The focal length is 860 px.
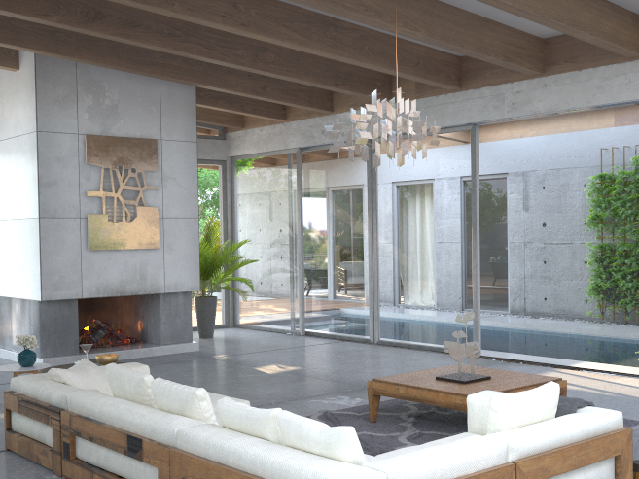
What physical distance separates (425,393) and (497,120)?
450cm

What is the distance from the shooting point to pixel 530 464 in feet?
12.8

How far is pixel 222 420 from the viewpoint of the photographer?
4311mm

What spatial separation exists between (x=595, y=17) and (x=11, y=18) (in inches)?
230

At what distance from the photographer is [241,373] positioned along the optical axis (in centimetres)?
925

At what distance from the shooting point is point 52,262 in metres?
10.0

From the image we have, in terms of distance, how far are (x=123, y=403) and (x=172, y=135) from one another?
6.49 metres

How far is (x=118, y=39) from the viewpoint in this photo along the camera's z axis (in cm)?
868

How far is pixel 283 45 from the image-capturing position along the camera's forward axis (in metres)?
8.53

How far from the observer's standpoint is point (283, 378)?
8862 mm

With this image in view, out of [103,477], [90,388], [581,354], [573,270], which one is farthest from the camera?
[573,270]

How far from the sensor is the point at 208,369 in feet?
31.4

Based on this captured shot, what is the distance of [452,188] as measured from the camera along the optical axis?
10.3 m

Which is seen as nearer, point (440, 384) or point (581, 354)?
point (440, 384)

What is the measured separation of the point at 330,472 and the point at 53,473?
2.73m

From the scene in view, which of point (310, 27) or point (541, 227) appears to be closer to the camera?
point (310, 27)

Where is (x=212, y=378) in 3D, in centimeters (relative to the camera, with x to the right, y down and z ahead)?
(-110, 144, 898)

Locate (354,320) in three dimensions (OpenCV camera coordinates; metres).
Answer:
(0.48, 1.11, 11.80)

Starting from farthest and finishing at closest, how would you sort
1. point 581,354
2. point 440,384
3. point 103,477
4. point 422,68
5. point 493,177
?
point 493,177 → point 581,354 → point 422,68 → point 440,384 → point 103,477

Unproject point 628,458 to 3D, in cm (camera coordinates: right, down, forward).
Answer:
(163, 115, 443)

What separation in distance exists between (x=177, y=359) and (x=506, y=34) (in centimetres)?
531

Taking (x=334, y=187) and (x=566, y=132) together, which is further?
(x=566, y=132)

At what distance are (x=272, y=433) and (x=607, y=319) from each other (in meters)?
10.4
